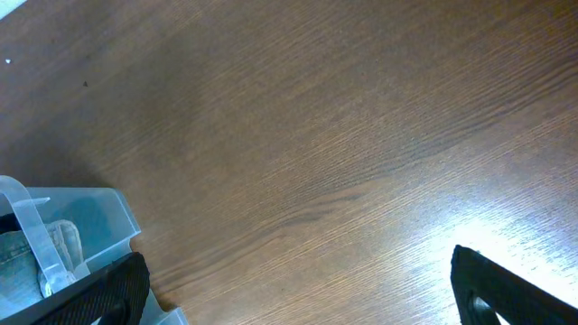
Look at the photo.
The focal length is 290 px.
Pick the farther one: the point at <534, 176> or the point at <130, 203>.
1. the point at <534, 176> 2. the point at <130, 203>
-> 2.
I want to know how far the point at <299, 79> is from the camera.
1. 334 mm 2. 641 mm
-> 1.
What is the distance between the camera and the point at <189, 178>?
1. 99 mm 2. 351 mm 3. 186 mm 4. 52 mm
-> 2.
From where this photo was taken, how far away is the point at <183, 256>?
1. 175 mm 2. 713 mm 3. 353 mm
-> 3.
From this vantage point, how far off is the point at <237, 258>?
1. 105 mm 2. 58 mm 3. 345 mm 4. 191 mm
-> 3.
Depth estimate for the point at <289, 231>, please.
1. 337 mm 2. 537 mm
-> 1.
